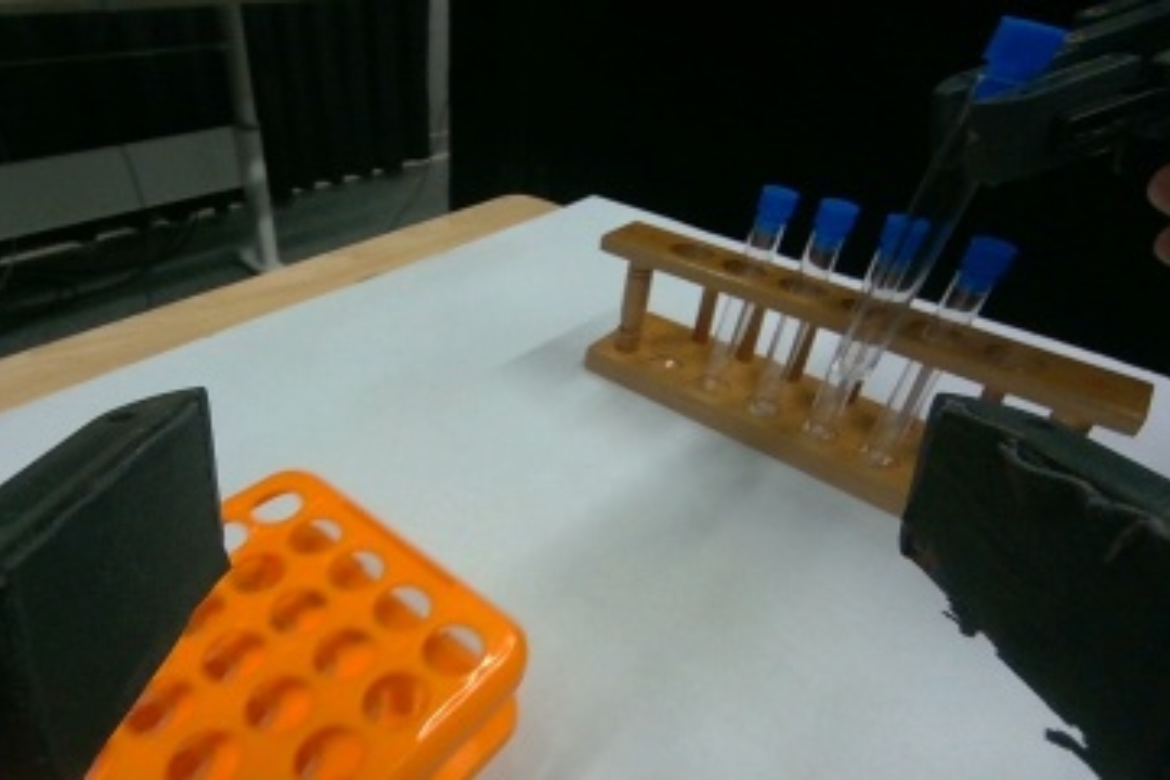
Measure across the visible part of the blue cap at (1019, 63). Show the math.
Real size ≈ 1.6 cm
Endpoints: (990, 49), (1039, 73)
Apparent size = √((1039 - 990)² + (73 - 49)²) = 55 px
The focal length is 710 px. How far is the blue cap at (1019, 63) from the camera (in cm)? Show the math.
Distance from the camera = focal length · real size / apparent size = 710 · 1.6 / 55 = 20.7 cm
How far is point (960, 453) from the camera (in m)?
0.078
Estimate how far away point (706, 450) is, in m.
0.368
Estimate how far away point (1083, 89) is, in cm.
18.7
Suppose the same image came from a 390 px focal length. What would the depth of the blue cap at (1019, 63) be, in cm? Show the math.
Distance from the camera = focal length · real size / apparent size = 390 · 1.6 / 55 = 11.3 cm
